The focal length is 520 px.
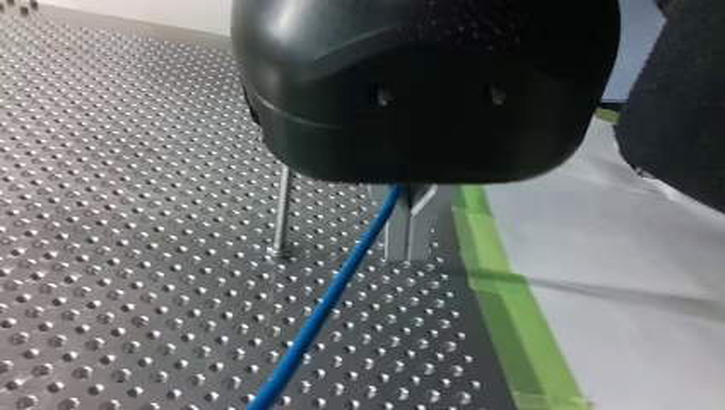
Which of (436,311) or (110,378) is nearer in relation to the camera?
(110,378)

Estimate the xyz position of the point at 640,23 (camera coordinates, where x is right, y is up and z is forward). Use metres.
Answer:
(0.509, 0.371, 0.975)

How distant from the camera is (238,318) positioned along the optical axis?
33.7 centimetres

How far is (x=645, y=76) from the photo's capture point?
732 millimetres

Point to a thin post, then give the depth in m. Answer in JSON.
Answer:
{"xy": [282, 209], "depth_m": 0.372}

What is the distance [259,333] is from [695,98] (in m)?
0.630

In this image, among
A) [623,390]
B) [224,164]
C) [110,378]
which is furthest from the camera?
[224,164]

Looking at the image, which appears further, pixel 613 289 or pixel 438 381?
pixel 613 289

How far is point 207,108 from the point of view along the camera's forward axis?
1.829 ft

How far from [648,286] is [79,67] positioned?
620 millimetres

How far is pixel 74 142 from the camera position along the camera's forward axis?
0.457 meters

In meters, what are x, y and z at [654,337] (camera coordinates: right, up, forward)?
(0.223, -0.091, 0.407)

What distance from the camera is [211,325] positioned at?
13.04 inches

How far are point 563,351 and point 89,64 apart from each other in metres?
0.567

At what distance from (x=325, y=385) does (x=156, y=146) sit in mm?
292

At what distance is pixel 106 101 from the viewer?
0.526 meters

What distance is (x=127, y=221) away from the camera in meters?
0.389

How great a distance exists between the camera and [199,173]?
459 millimetres
